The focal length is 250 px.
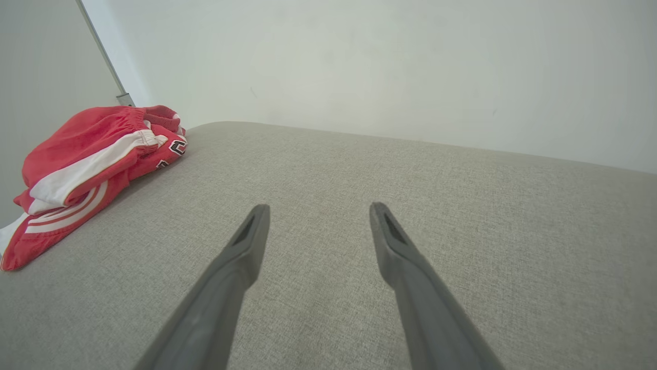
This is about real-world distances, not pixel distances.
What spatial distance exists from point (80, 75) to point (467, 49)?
109.0 cm

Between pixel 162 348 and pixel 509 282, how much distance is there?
19.5 cm

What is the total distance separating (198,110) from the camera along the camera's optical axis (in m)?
0.786

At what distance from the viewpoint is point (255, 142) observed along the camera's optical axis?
0.402 meters

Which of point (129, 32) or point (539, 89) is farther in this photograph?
point (129, 32)

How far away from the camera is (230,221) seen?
0.243 meters

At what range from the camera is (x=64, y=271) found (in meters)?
0.233

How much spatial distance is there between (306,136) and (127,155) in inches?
9.39

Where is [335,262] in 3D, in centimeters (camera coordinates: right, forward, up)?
(0.5, 19.2, -4.4)

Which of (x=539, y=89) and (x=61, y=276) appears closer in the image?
(x=61, y=276)

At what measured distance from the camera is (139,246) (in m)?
0.236

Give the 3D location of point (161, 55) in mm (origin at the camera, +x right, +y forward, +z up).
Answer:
(-495, 729, 441)

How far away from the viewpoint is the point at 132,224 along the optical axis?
0.264 metres

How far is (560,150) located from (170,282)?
0.562 meters

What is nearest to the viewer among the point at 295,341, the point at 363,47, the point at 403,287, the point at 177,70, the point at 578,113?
the point at 403,287

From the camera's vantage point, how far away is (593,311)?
14.5cm

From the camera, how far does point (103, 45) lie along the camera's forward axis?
824 mm

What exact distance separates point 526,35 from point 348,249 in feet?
1.345

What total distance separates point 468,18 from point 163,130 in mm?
483

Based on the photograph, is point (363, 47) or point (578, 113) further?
point (363, 47)

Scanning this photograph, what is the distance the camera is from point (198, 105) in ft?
2.543

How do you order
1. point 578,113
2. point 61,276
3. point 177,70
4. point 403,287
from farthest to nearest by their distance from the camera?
1. point 177,70
2. point 578,113
3. point 61,276
4. point 403,287

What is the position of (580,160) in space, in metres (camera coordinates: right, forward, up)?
(0.404, 0.390, 0.070)
